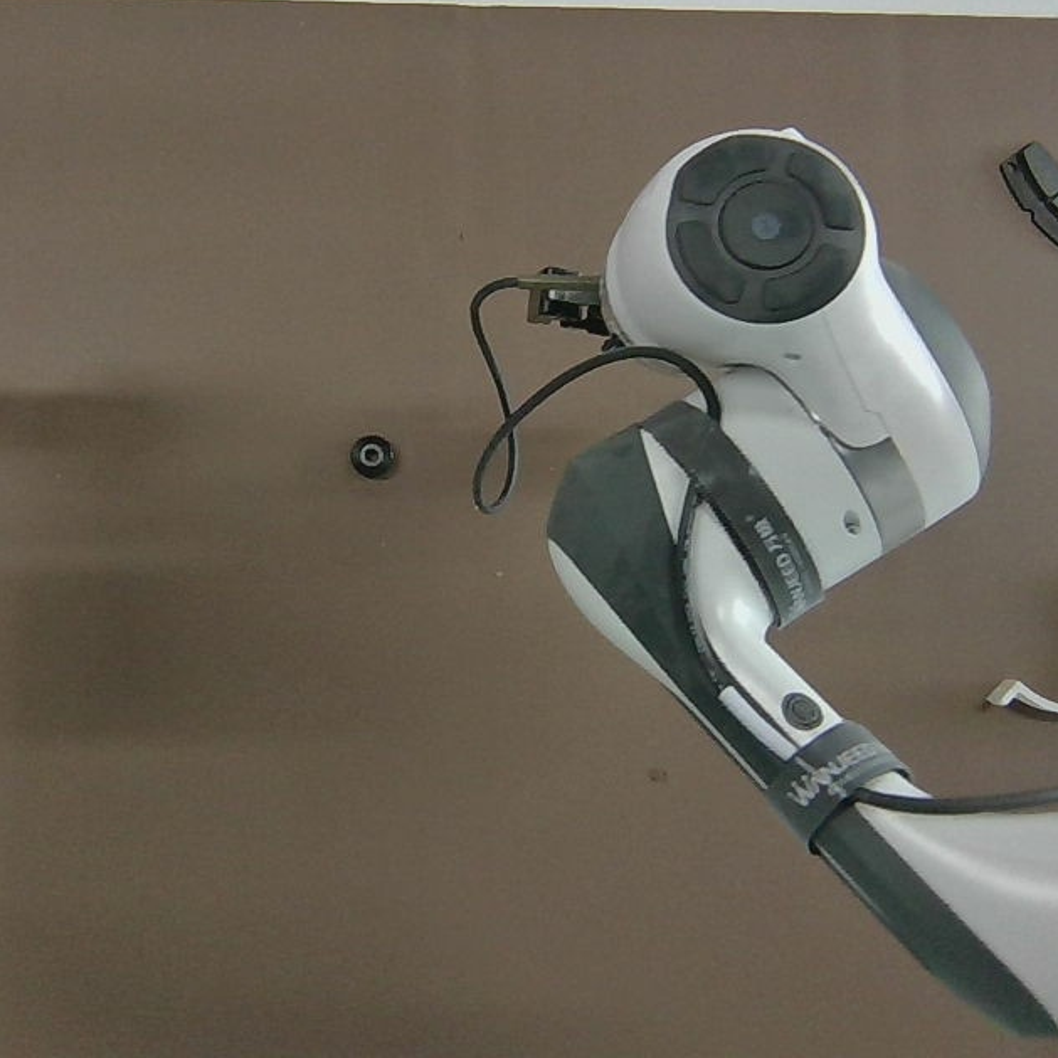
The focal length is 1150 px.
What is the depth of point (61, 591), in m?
0.86
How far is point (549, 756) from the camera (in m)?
0.85
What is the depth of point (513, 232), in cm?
90.2
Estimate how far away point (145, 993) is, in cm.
82.2
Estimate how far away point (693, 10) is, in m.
0.93
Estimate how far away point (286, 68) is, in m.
0.93
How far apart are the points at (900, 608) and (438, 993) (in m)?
0.44
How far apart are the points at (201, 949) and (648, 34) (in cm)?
77.8
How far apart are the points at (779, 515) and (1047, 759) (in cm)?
56.1
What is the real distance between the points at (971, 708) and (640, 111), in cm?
52.4
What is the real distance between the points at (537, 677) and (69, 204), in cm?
51.3
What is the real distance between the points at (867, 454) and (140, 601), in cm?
58.9
